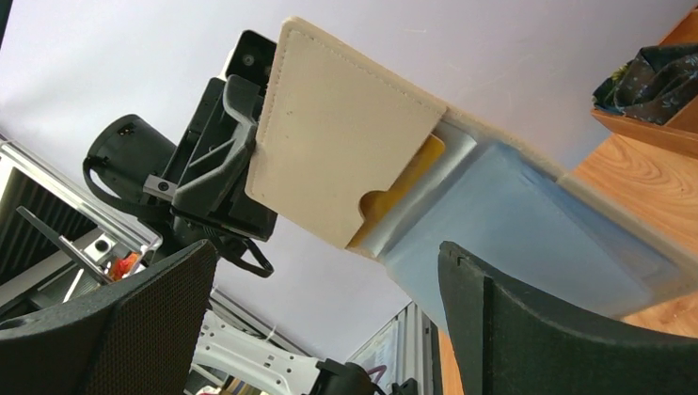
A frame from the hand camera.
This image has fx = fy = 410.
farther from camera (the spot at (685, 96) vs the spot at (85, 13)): The spot at (85, 13)
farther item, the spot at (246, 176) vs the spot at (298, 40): The spot at (246, 176)
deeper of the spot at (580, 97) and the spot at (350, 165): The spot at (580, 97)
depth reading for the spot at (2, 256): 135.0 in
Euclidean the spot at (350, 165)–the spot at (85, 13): 30.2 in
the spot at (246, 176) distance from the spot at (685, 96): 19.1 in
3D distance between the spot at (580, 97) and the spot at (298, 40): 24.2 in
